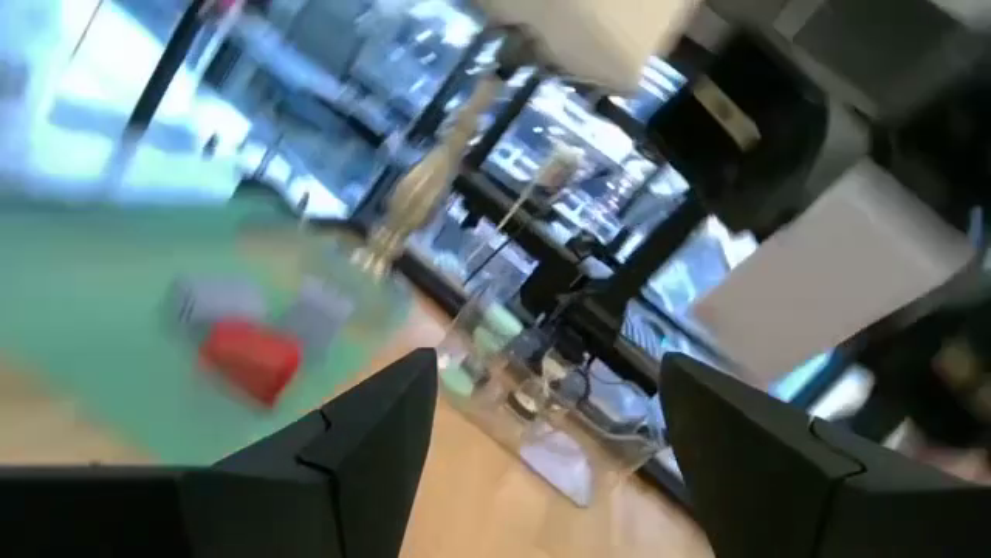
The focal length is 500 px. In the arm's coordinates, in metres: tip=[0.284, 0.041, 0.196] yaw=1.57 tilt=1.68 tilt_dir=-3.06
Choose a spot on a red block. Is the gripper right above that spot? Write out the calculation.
Red block: at (248, 355)
Going straight down, the gripper lands: below the image
Error right in the image ≈ -0.092 m
Error up in the image ≈ 0.199 m
Image right, in the arm's axes = (cos(yaw), sin(yaw)) = (cos(1.57), sin(1.57)) = (0.001, 1.000)
Image up, in the arm's axes = (-sin(yaw), cos(yaw)) = (-1.000, 0.001)
Move = error right · image right + error up · image up = -0.092 · (0.001, 1.000) + 0.199 · (-1.000, 0.001) = (-0.199, -0.092) m
New position = tip + move = (0.284, 0.041) + (-0.199, -0.092) = (0.085, -0.051) m
Length of the move = √((-0.199)² + (-0.092)²) = 0.219 m
Lined up (within 0.02 m)? 0.219 ≥ 0.02, so no
